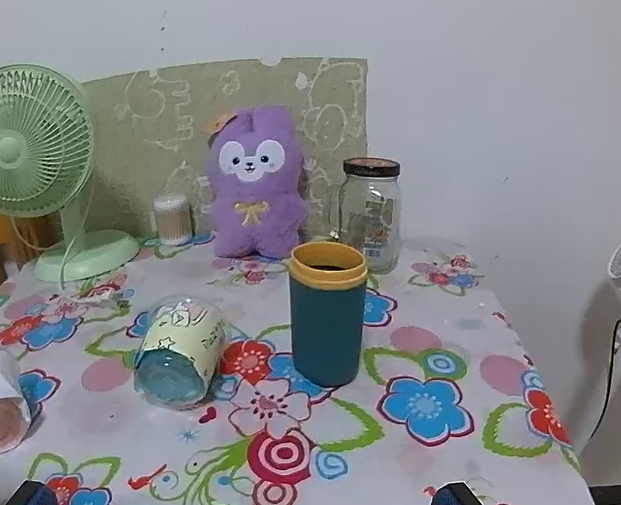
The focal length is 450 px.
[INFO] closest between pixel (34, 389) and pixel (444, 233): Pixel (34, 389).
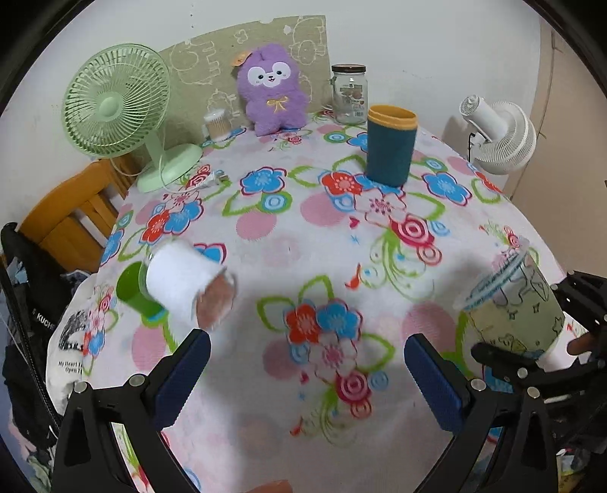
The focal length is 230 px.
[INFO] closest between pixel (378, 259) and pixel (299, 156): Pixel (378, 259).
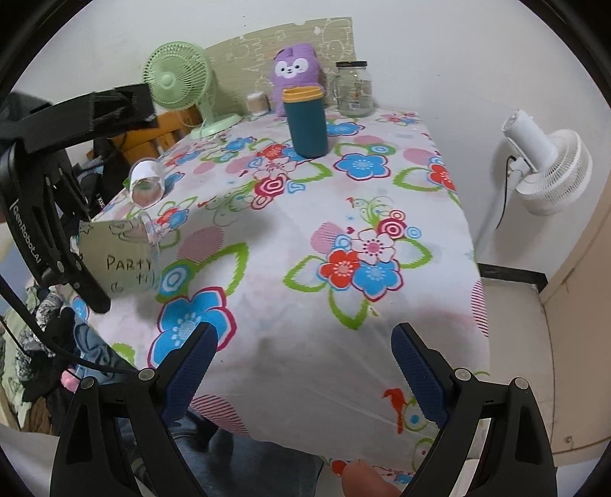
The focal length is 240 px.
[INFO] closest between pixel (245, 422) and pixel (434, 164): Pixel (245, 422).
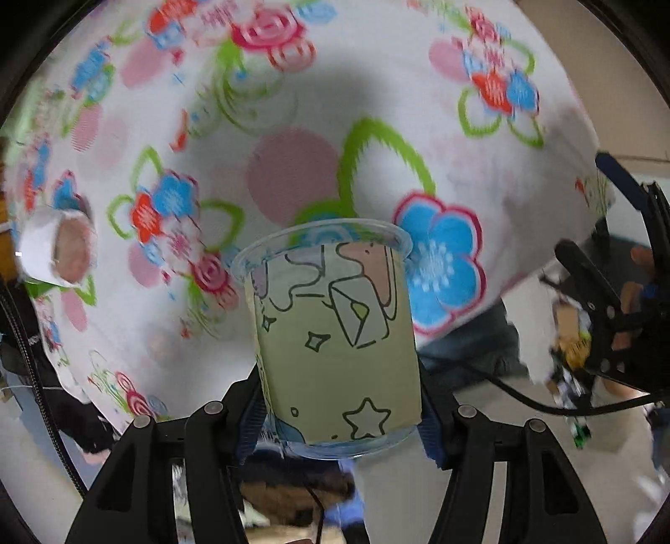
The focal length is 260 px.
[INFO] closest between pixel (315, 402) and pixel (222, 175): Pixel (315, 402).
